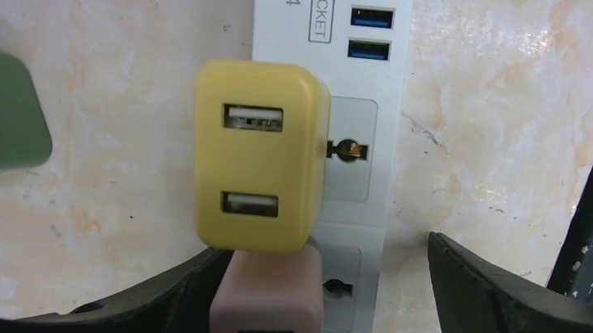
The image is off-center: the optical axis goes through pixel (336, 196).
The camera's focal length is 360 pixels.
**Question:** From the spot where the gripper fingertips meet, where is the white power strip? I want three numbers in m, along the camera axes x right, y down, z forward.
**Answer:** (0.002, -0.068, -0.041)

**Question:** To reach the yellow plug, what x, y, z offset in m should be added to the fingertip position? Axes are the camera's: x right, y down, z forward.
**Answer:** (-0.014, -0.038, -0.080)

